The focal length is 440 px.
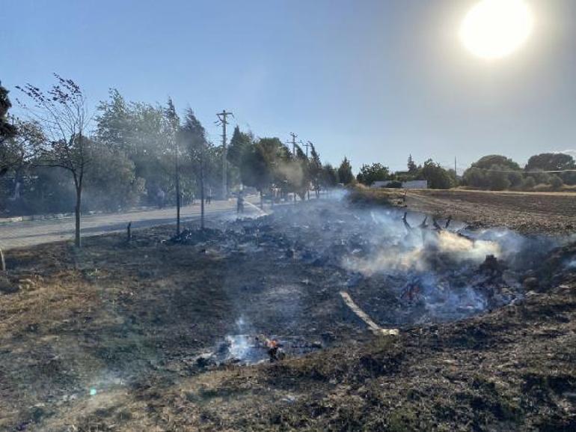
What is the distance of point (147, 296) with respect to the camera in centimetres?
842

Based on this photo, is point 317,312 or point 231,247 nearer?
point 317,312

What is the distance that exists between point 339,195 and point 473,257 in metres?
21.5

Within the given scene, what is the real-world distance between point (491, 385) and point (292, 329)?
3.25 metres

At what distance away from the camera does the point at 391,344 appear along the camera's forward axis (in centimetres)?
536

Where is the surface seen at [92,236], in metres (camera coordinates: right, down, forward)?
(-7.12, 0.76, 16.09)

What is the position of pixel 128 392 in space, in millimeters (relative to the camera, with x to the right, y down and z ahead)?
(-1632, 1804, 4516)

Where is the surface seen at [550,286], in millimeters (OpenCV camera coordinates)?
(4314, 1154, 7250)

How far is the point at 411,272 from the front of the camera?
9.56 metres

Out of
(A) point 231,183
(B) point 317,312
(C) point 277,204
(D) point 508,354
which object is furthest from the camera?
(A) point 231,183

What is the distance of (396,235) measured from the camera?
1391 cm

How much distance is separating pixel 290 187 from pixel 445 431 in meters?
27.2

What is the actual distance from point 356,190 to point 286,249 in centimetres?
1605

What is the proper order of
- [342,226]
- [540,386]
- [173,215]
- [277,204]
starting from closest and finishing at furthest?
[540,386], [342,226], [173,215], [277,204]

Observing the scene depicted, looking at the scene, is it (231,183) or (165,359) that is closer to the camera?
(165,359)

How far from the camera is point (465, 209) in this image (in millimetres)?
19422

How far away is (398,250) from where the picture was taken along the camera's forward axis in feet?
37.8

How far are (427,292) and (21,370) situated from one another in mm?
6424

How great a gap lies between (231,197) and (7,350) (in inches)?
1926

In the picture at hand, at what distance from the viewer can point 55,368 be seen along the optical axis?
5117 millimetres

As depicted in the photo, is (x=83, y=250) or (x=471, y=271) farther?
(x=83, y=250)

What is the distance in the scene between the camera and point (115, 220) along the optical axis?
81.1 ft

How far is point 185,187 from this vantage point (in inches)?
1634
